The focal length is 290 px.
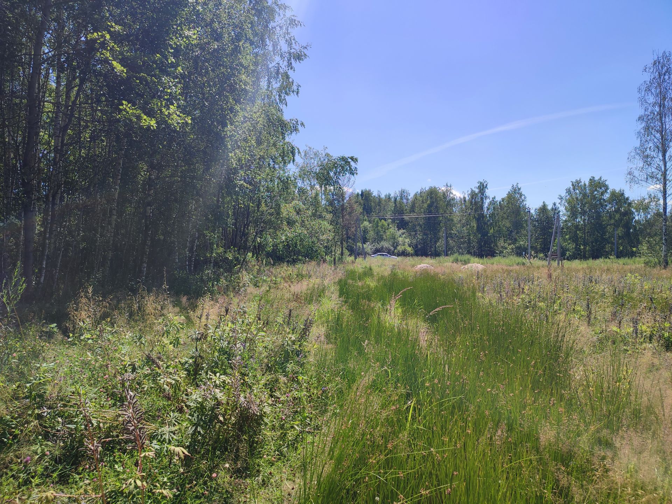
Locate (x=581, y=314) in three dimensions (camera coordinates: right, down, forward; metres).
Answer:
(4.04, 1.03, 4.79)

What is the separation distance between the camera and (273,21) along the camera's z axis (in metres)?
12.6

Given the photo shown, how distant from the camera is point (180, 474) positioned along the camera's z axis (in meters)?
1.83

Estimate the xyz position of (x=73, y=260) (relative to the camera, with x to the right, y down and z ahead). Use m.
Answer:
(-9.78, 0.32, 10.85)

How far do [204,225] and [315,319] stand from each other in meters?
8.58

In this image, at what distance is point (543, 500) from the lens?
5.33ft

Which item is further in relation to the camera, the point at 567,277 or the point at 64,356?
the point at 567,277

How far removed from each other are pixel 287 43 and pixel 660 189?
873 inches

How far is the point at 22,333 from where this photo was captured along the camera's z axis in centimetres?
350

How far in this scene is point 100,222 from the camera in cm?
1116

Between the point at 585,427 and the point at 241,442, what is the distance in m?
2.41

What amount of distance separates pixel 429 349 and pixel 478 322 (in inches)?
50.4

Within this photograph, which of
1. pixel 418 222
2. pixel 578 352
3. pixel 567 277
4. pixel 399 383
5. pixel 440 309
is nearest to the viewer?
pixel 399 383

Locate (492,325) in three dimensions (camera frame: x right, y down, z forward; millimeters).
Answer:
(2118, 996, 3938)

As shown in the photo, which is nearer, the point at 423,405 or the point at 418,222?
the point at 423,405

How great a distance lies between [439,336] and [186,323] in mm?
4025

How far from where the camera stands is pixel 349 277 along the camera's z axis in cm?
1018

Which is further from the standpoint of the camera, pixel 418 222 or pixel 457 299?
pixel 418 222

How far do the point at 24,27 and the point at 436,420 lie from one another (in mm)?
11080

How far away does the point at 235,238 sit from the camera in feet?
47.5

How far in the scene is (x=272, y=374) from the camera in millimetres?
2789

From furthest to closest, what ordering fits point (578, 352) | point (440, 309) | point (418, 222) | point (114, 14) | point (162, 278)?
point (418, 222)
point (162, 278)
point (114, 14)
point (440, 309)
point (578, 352)

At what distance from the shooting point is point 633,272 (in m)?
12.2
